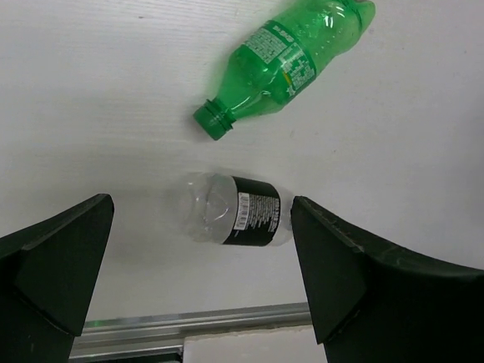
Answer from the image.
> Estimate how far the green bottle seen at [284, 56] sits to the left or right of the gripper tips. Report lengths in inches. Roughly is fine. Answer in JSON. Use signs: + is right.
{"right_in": 2}
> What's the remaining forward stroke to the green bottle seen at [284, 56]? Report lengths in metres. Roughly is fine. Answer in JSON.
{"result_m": 0.13}
